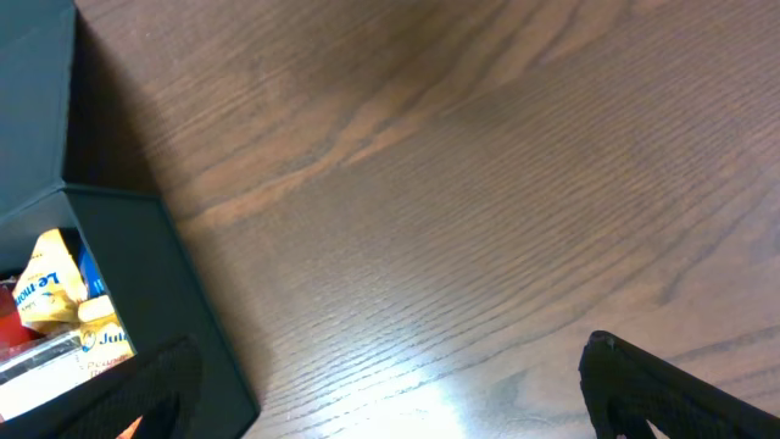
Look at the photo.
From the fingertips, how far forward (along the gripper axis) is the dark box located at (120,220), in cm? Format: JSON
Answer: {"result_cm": 15.3}
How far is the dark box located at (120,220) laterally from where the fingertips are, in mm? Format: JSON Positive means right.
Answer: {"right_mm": -170}
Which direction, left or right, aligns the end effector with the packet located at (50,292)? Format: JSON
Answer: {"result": "left"}
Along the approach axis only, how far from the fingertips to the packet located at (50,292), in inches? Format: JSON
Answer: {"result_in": 5.4}
